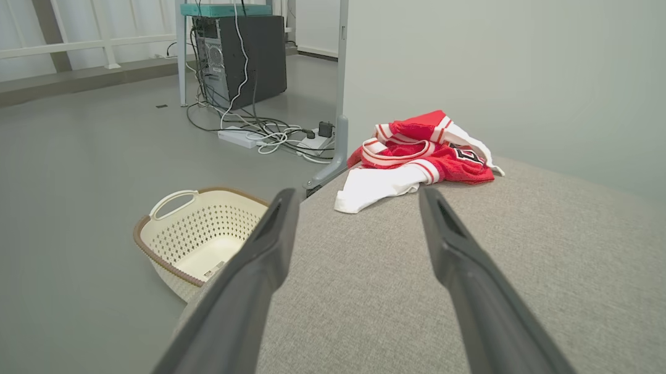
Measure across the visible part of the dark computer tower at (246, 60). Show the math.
Physical span ≈ 49.8 cm
Opposite edges: (200, 64), (285, 58)
Span in the image = √((285 − 200)² + (64 − 58)²) = 85 px
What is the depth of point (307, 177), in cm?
113.1
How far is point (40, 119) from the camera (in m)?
1.403
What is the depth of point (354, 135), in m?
1.014
